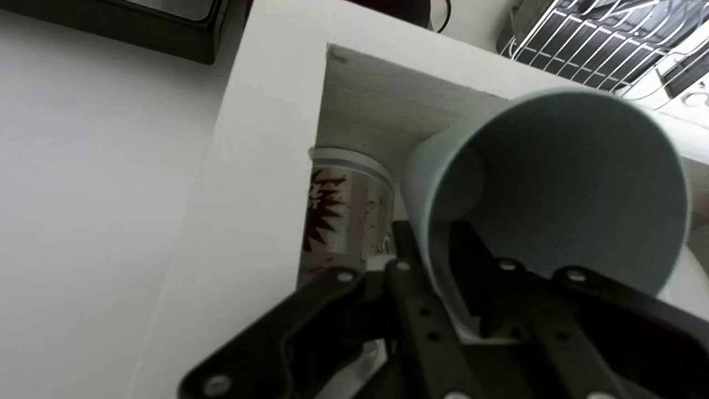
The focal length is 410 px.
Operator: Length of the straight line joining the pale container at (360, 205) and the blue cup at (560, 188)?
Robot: 11.1 centimetres or so.
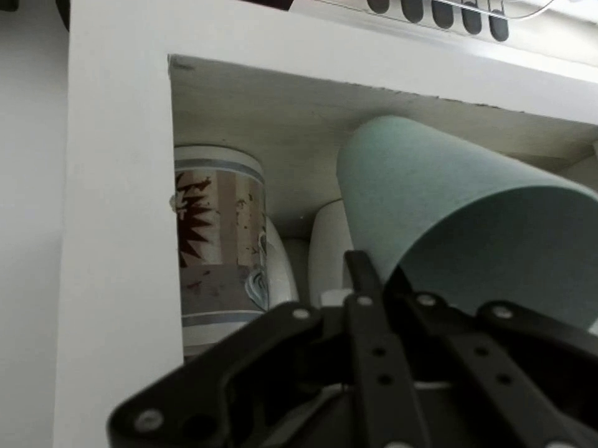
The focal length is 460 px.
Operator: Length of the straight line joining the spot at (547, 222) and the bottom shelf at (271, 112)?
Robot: 14.4 centimetres or so.
